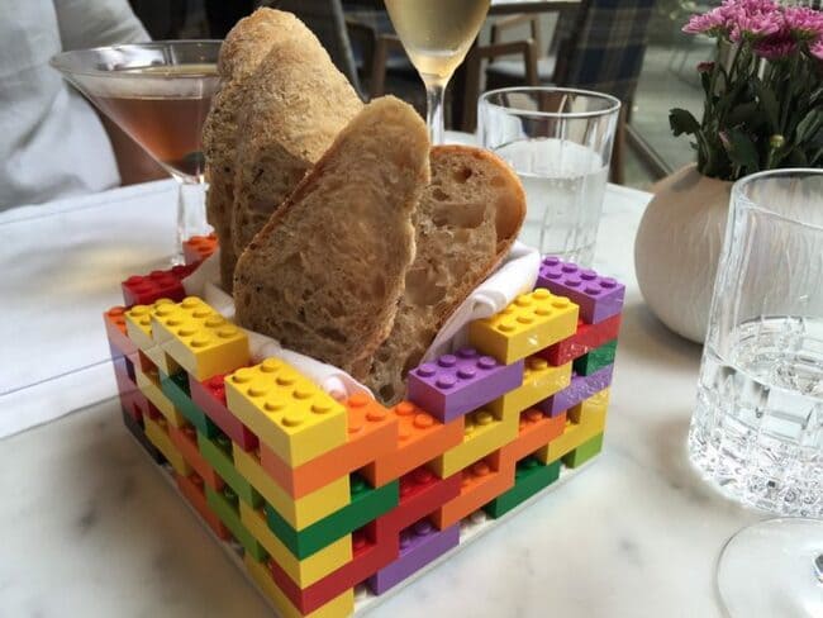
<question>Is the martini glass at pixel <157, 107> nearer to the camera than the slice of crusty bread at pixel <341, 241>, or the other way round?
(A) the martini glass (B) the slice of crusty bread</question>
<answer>(B) the slice of crusty bread</answer>
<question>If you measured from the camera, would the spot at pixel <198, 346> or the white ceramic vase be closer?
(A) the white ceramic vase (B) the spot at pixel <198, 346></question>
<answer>(B) the spot at pixel <198, 346></answer>
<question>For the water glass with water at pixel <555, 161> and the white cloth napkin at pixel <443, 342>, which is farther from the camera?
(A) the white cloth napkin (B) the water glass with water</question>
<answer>(B) the water glass with water</answer>
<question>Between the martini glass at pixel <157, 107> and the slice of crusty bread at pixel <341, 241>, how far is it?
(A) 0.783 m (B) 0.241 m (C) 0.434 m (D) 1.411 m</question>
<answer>(B) 0.241 m</answer>
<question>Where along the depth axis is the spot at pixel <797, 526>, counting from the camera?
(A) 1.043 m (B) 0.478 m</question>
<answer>(B) 0.478 m</answer>
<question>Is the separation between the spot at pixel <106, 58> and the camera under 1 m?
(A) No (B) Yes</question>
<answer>(B) Yes</answer>
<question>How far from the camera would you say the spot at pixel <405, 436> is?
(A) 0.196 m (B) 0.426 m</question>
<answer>(B) 0.426 m</answer>
